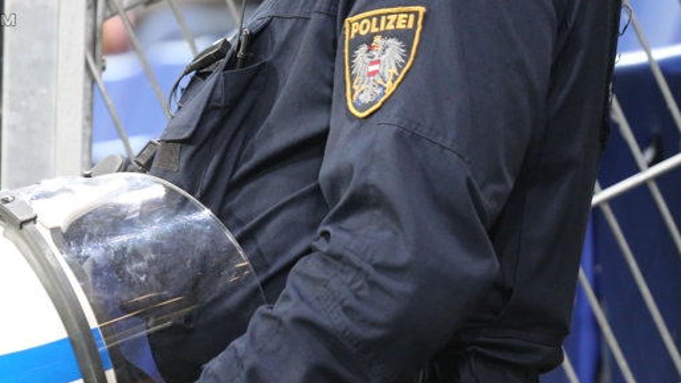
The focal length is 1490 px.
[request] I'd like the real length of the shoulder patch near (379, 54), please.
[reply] 0.10 metres.
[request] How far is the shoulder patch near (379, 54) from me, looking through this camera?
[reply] 1.25 metres.
